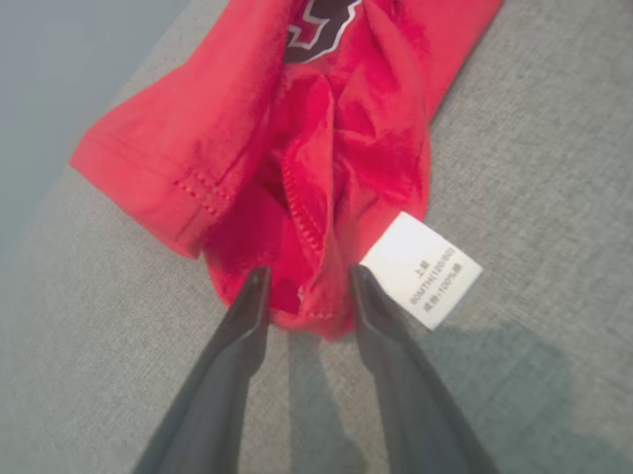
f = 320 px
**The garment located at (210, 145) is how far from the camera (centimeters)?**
9.8

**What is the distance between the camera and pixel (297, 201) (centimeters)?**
10.6

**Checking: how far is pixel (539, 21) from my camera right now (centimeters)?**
11.9

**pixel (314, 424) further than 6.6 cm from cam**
Yes.

